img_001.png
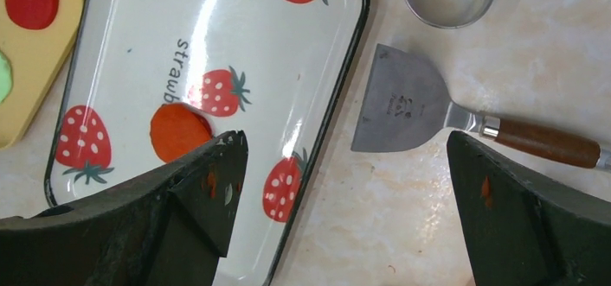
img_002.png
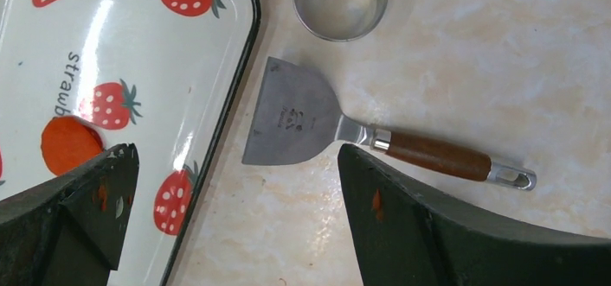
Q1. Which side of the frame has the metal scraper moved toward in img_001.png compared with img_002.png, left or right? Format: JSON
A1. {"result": "right"}

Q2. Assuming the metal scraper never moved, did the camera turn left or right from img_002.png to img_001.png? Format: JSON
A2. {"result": "left"}

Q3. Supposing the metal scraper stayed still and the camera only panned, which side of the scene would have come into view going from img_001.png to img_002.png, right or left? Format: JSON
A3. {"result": "right"}

